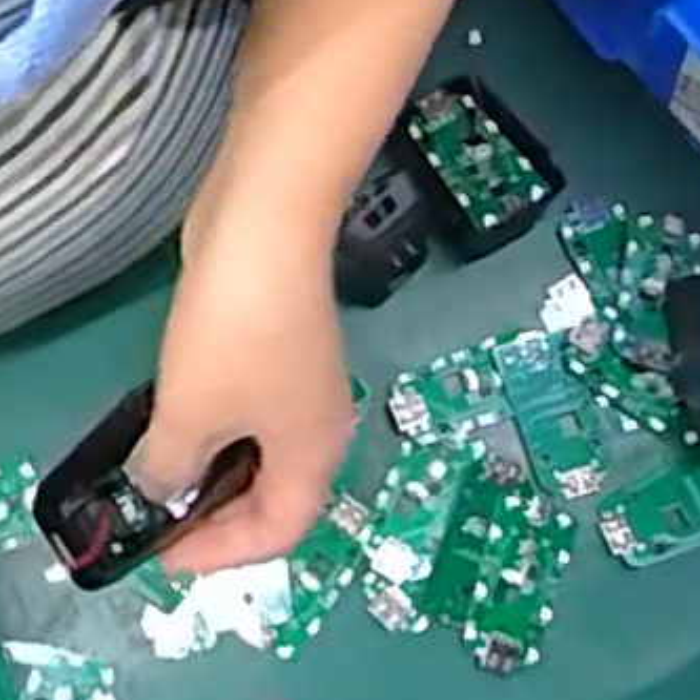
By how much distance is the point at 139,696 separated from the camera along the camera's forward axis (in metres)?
0.465

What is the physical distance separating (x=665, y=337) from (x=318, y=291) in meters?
0.191

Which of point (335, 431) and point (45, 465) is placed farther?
point (45, 465)

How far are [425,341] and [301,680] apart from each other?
13.8cm

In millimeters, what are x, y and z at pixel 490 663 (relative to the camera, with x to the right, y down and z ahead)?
(52, 116, 470)

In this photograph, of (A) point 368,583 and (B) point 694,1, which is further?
(A) point 368,583

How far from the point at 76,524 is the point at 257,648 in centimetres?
10.3

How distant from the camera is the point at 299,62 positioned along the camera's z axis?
31.0 centimetres

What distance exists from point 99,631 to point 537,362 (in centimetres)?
19.8

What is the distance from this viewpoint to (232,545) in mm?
395

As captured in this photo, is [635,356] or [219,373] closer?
[219,373]

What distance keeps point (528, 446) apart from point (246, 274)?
192 mm

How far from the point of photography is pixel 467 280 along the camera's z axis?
1.630 feet

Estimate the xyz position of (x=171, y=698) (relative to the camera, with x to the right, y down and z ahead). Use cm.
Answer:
(-6.8, 13.1, 46.5)

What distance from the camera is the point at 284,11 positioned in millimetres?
315

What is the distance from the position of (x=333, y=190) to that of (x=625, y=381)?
7.68 inches

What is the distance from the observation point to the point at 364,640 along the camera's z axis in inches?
18.53

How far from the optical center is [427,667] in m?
0.470

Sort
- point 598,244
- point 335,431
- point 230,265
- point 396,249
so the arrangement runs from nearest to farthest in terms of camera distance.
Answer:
point 230,265
point 335,431
point 396,249
point 598,244

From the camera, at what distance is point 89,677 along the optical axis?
46.3 centimetres

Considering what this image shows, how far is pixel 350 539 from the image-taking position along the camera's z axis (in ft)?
1.539

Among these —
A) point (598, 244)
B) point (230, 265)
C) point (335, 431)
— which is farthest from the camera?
point (598, 244)

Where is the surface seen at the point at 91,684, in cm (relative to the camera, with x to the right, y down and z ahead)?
(-9.8, 12.5, 46.3)
